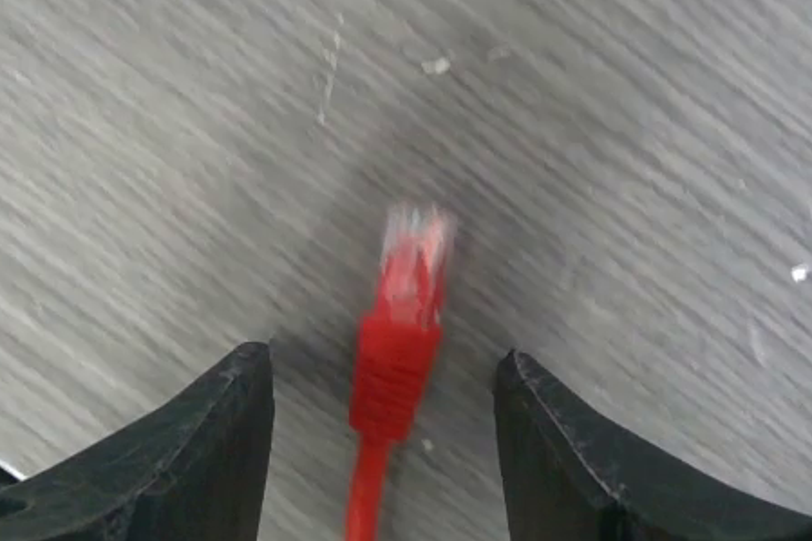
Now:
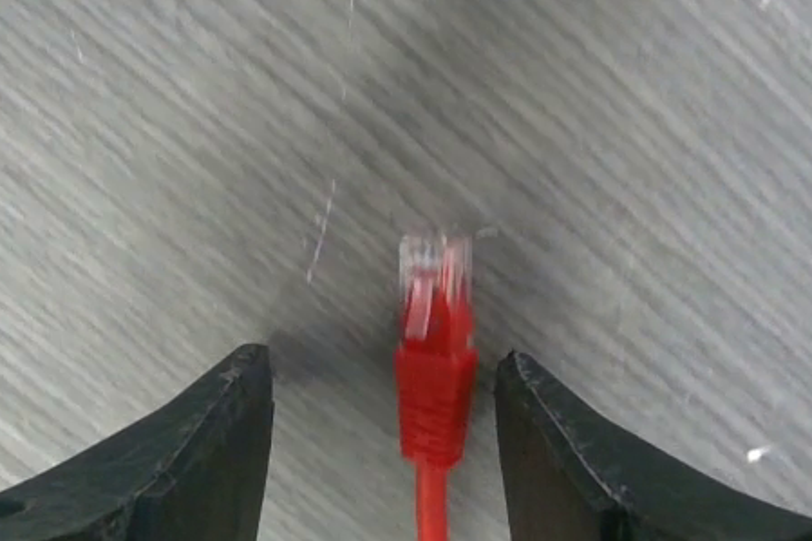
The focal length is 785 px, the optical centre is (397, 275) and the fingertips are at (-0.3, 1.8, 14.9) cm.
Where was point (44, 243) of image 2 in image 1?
[51, 110]
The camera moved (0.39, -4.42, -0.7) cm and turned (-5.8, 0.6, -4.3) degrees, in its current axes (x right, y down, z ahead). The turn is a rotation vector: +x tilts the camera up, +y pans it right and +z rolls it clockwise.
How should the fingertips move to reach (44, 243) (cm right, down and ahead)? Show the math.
Match in image 1: (51, 110)
Lens distortion: small
Corrected for the turn = (51, 110) rotated by (5.8, -0.6, 4.3) degrees = (48, -3)
Disparity in y = -3 - 243 = -246 px
Pixels from centre = -3 - 275 = -278 px
Depth = (focal length · move down - pixels from centre · move ahead) / disparity = (785 · (-4.42) - (-278) · (-0.7)) / (-246) = (-3469.7 - 194.6) / (-246) = -3664.3 / (-246) = 14.9 cm
Right of the camera = (x - centre x) · depth / focal length = (44 - 397) · 14.9 / 785 = -6.7 cm
Down from the camera = (y - centre y) · depth / focal length = (243 - 275) · 14.9 / 785 = -0.6 cm
From the fingertips = (right, down, depth) - fingertips = (-6.7, -0.6, 14.9) - (-0.3, 1.8, 14.9) = (-6.4, -2.4, 0.0) cm
Is that point where the fingertips would close? no
